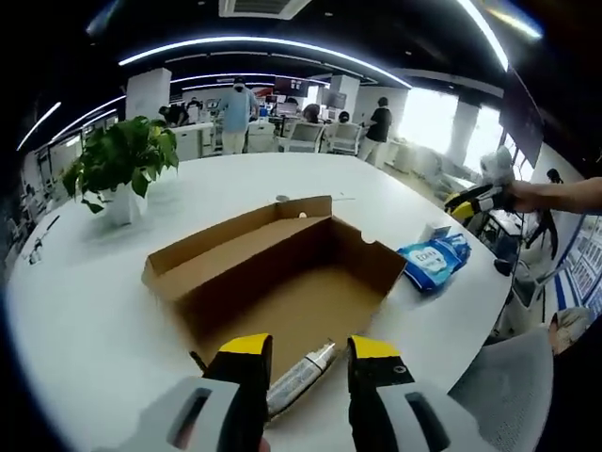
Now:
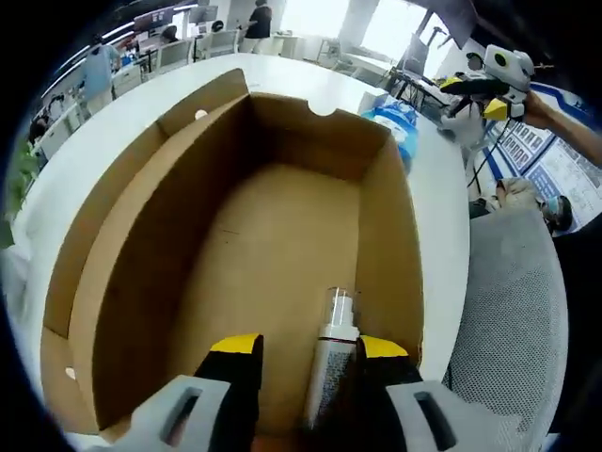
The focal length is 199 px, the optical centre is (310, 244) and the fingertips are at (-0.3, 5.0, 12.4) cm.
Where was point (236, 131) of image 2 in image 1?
[317, 237]
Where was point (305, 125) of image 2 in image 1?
[356, 246]
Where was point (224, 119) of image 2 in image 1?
[311, 229]
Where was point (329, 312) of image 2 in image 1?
[318, 348]
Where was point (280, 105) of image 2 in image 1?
[346, 230]
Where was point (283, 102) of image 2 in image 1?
[348, 228]
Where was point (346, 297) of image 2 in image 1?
[332, 347]
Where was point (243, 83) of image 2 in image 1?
[329, 208]
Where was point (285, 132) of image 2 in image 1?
[345, 247]
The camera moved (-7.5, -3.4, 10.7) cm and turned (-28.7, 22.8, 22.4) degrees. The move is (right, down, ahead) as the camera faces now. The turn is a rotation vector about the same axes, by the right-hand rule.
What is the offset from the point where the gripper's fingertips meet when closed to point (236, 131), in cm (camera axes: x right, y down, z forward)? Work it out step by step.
Match in image 1: (317, 237)
Lens distortion: too large to triangulate
Depth by eye ~ 16.2 cm
Right of the camera ~ -7.2 cm
Down from the camera ~ -11.2 cm
Offset = (right, down, depth) - fingertips = (-7.2, -11.2, 16.2) - (-0.3, 5.0, 12.4) = (-6.9, -16.2, 3.8) cm
Between the fingers? no
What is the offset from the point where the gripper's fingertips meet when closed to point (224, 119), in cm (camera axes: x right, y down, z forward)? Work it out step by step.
Match in image 1: (311, 229)
Lens distortion: too large to triangulate
Depth by eye ~ 13.3 cm
Right of the camera ~ -7.4 cm
Down from the camera ~ -10.8 cm
Offset = (right, down, depth) - fingertips = (-7.4, -10.8, 13.3) - (-0.3, 5.0, 12.4) = (-7.1, -15.8, 0.9) cm
Between the fingers? no
